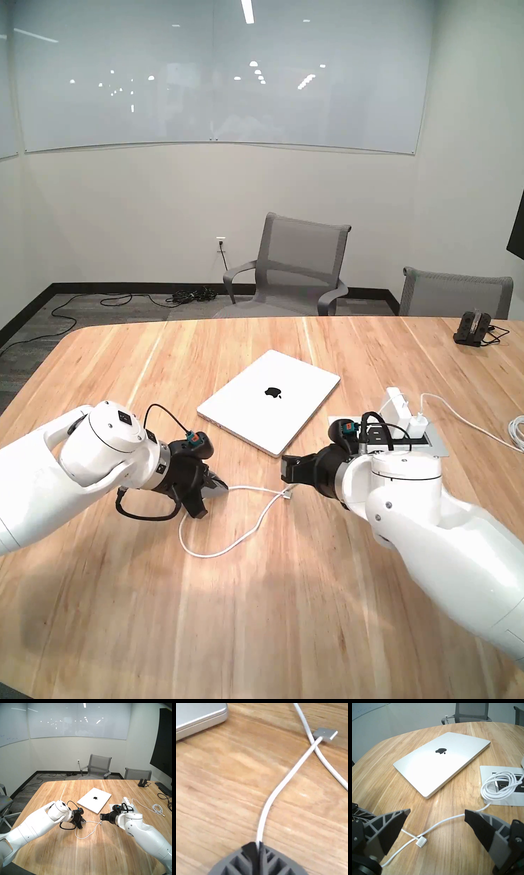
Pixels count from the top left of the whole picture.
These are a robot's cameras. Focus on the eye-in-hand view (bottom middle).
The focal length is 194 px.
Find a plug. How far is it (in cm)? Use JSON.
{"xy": [326, 733], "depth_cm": 16.4}
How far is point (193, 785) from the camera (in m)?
0.144
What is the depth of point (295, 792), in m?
0.142
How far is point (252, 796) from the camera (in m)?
0.140
